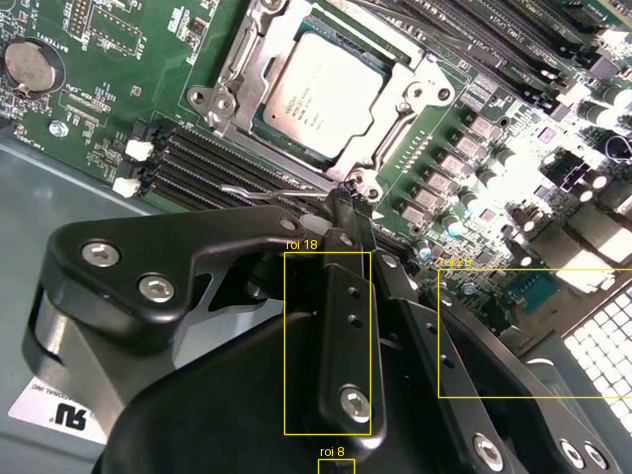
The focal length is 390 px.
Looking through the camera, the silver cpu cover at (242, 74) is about 163 mm away.
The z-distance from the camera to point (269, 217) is 111 mm.
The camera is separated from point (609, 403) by 165 mm.
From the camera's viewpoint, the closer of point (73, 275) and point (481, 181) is point (73, 275).
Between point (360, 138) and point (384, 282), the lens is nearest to point (384, 282).
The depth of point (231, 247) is 93 mm.
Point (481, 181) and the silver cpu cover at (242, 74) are 122 mm apart.
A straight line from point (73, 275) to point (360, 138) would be 136 mm long.
